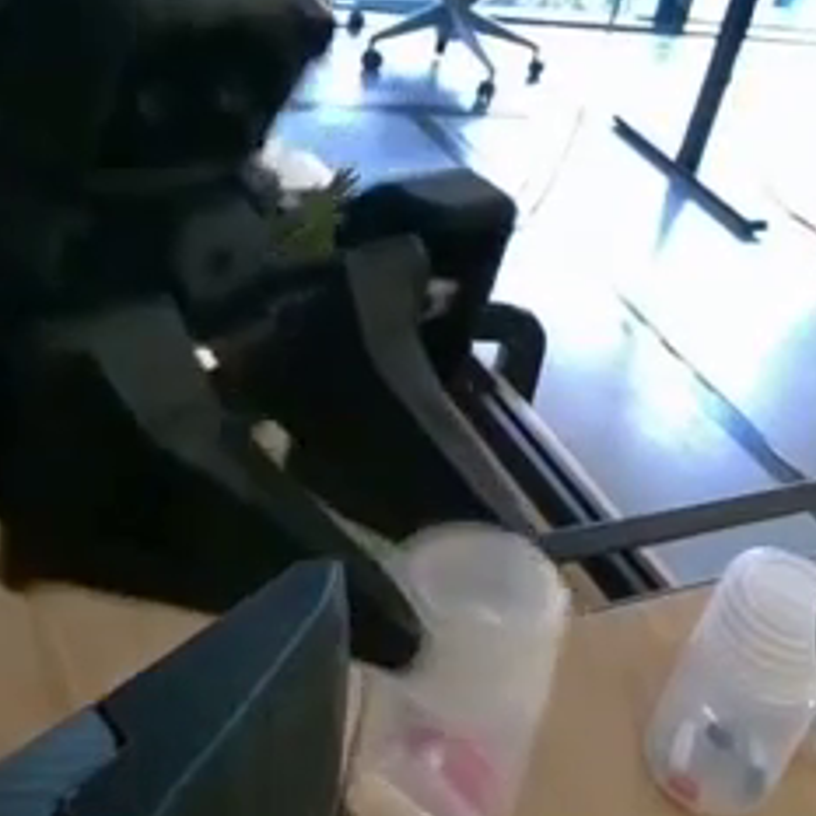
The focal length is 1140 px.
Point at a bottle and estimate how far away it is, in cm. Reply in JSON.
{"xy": [740, 698], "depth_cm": 25.5}
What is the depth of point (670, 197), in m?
3.456
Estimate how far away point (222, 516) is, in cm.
20.1
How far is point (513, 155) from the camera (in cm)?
344.8
